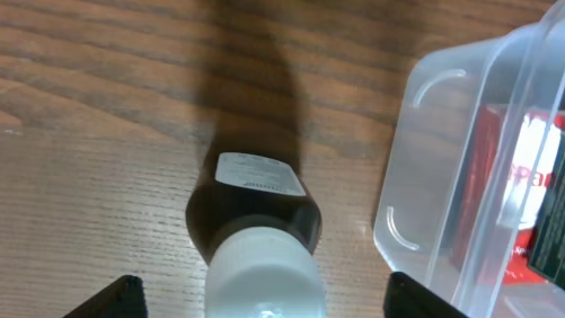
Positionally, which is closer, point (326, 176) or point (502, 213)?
point (502, 213)

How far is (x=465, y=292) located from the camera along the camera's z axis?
0.382 feet

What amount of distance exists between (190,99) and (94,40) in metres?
0.053

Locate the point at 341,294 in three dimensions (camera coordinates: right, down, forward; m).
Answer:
(0.034, 0.079, 0.216)

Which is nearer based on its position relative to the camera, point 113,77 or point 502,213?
point 502,213

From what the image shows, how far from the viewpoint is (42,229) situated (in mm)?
185

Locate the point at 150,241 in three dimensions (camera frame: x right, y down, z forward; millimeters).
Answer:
(-72, 45, 194)

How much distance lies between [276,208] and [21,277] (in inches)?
6.43

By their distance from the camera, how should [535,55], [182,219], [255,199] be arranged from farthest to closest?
[182,219] → [255,199] → [535,55]

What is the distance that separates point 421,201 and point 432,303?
0.139 metres

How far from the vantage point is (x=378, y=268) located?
215 mm

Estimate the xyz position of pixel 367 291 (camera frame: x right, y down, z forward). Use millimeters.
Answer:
(49, 78, 217)

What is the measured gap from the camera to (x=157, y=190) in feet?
0.619

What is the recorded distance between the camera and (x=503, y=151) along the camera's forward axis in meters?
0.109

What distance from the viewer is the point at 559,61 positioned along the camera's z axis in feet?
0.319

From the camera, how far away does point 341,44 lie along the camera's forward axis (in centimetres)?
18.5

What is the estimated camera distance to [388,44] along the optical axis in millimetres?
188

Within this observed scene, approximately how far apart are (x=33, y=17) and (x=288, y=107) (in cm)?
12.9

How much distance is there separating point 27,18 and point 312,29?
0.447ft

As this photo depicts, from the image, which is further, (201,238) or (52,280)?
(52,280)

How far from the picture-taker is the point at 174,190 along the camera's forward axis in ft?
0.623

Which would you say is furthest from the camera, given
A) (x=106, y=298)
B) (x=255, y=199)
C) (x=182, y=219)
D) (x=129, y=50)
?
(x=182, y=219)
